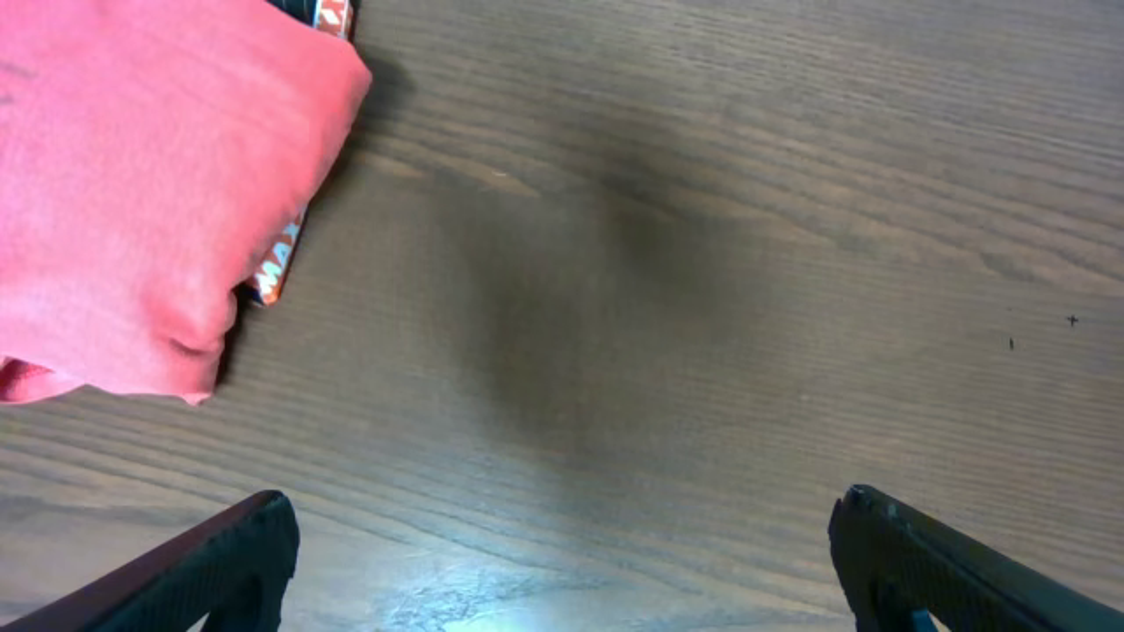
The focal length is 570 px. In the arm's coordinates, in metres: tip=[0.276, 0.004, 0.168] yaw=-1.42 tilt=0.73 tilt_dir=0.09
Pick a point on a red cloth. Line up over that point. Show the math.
Red cloth: at (143, 176)
Where the gripper would land: (542, 491)
Gap right in the image: about -0.161 m
Gap up in the image: about 0.120 m
Image right, in the arm's axes = (cos(yaw), sin(yaw)) = (cos(-1.42), sin(-1.42)) = (0.150, -0.989)
Image up, in the arm's axes = (-sin(yaw), cos(yaw)) = (0.989, 0.150)
Move = gap right * image right + gap up * image up = -0.161 * (0.150, -0.989) + 0.120 * (0.989, 0.150) = (0.095, 0.177) m
Goal = tip + move = (0.276, 0.004) + (0.095, 0.177) = (0.371, 0.181) m
Length of the move = sqrt(0.095^2 + 0.177^2) = 0.201 m
Lined up to begin with (within 0.02 m)? 0.201 >= 0.02, so no
